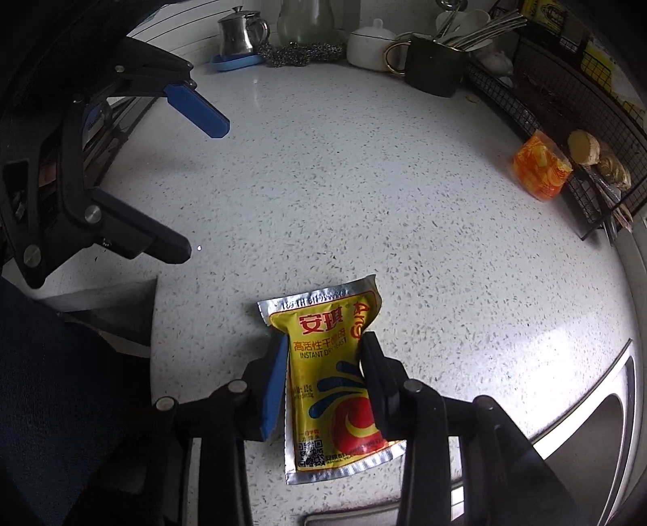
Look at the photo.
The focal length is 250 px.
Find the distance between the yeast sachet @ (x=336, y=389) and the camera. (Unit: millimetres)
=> Estimated at 99 millimetres.
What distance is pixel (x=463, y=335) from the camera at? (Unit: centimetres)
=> About 11.0 centimetres.
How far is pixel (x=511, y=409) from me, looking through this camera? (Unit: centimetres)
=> 9.0 centimetres, roughly.
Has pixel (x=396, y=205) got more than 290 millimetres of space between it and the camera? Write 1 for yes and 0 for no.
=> 0
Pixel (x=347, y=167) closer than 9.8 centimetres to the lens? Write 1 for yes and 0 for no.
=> 0
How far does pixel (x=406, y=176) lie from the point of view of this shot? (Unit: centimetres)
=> It's 15.6 centimetres away.
